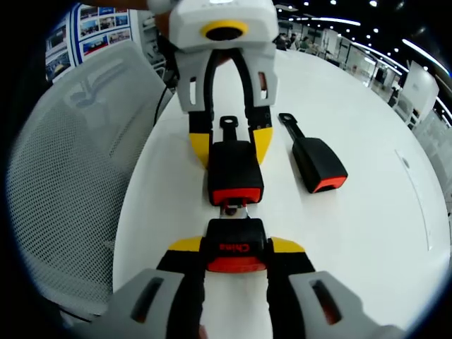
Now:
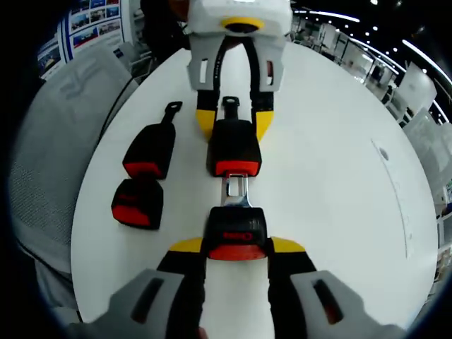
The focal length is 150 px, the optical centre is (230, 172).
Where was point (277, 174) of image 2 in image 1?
[344, 188]
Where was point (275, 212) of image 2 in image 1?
[348, 221]
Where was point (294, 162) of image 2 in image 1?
[352, 176]
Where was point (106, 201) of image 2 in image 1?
[171, 230]
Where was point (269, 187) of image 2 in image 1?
[341, 201]
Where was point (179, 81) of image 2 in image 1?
[221, 92]
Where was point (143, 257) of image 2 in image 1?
[239, 290]
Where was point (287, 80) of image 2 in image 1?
[321, 95]
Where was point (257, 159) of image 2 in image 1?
moved
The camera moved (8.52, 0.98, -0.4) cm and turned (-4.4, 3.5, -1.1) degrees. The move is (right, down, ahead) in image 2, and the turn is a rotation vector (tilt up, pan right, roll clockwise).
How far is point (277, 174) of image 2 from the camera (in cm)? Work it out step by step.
Match in image 1: (344, 188)
Lens distortion: too large to triangulate
Estimated depth ≈ 16.9 cm
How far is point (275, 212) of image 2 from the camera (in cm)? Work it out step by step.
Match in image 1: (348, 221)
Lens distortion: too large to triangulate
Estimated depth ≈ 14.6 cm
